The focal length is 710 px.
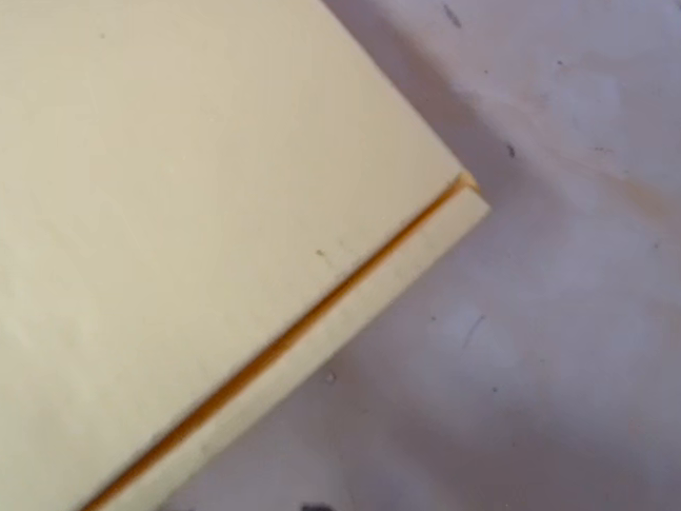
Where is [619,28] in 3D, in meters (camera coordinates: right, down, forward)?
(0.067, -0.053, 0.180)

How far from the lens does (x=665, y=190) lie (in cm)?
17.4

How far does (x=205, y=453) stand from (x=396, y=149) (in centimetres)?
5.5

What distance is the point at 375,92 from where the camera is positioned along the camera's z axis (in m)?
0.12

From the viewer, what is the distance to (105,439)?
10.2cm

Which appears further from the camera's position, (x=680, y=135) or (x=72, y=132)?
(x=680, y=135)

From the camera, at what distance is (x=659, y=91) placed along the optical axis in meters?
0.18

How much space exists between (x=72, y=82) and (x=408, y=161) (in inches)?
2.30

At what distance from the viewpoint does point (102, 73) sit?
11.4cm

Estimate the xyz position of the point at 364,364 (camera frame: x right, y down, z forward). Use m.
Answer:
(0.004, 0.021, 0.157)

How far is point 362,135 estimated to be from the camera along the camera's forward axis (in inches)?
4.80

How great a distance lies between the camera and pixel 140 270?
0.11 metres

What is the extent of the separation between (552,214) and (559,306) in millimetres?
19

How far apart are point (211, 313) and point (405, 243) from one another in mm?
34

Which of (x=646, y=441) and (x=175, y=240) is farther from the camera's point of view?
(x=646, y=441)

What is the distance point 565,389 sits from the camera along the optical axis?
16.3cm

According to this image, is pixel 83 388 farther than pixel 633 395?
No

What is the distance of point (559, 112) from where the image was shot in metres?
0.17

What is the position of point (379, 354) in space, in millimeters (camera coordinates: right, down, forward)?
(7, 19, 158)

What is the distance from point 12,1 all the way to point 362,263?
0.07 meters

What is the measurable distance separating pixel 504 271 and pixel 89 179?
3.73 inches
